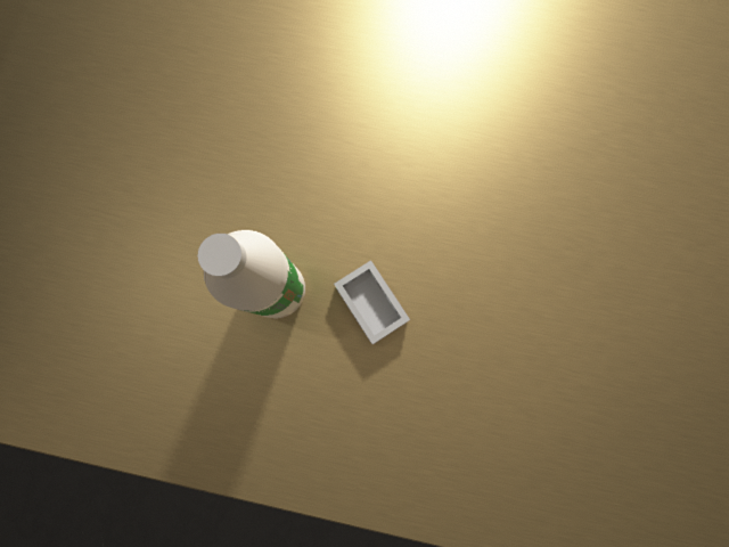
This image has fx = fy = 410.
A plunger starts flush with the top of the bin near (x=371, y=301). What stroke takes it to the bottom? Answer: 0.6 in
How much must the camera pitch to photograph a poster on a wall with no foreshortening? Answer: 81°
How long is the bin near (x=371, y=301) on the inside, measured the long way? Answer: 2.5 in
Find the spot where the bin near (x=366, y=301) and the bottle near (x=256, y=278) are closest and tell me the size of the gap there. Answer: 1.3 in
